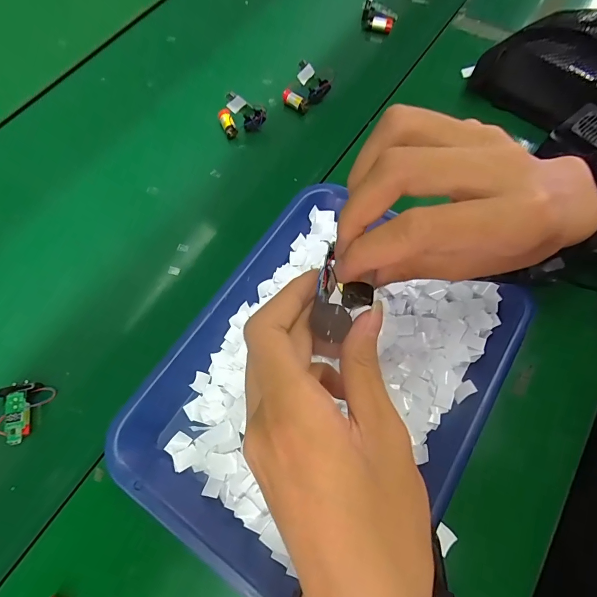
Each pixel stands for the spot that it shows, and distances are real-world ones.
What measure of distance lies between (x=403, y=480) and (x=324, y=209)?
0.298 metres

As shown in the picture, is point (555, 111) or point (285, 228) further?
point (555, 111)

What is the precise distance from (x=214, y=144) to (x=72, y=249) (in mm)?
269

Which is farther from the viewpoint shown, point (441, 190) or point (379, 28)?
point (379, 28)

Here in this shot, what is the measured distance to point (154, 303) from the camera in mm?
570

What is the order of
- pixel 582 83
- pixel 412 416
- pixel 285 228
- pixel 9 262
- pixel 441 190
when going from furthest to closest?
pixel 9 262
pixel 582 83
pixel 285 228
pixel 412 416
pixel 441 190

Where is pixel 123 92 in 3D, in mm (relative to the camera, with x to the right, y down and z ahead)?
(-244, -286, 485)

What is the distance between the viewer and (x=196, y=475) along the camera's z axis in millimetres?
296

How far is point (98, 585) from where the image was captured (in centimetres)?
28.3

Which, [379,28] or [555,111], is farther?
[379,28]

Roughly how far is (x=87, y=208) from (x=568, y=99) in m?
0.654

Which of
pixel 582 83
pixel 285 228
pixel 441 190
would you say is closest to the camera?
pixel 441 190

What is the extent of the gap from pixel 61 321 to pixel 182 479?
1.194 ft

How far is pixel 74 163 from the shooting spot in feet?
1.669

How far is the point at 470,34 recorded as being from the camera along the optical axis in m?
0.511

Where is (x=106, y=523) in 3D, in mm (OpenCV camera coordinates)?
(-171, 200, 311)

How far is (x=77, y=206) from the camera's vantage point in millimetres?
520

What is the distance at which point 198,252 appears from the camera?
1.874ft

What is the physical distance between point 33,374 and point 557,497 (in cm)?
61.6

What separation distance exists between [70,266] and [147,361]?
0.605 feet

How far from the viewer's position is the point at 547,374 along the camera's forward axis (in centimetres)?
32.2

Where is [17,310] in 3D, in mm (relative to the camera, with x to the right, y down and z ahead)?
(-395, 17, 490)

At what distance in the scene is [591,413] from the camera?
0.308 metres
